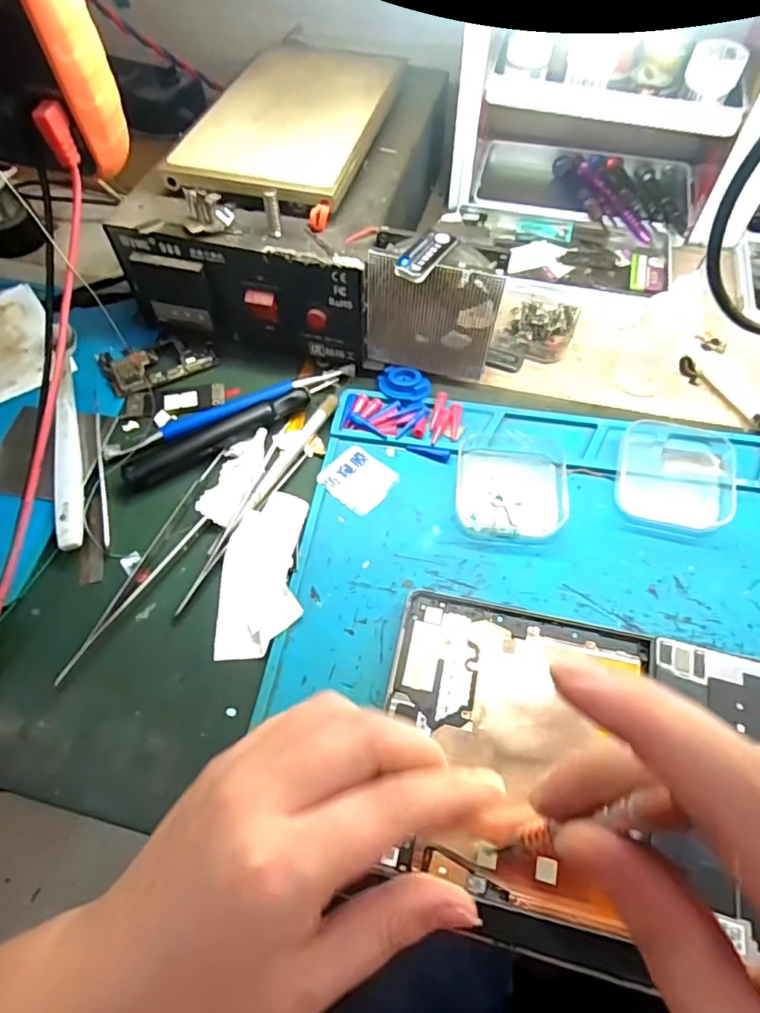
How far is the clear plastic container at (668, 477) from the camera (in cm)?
33.3
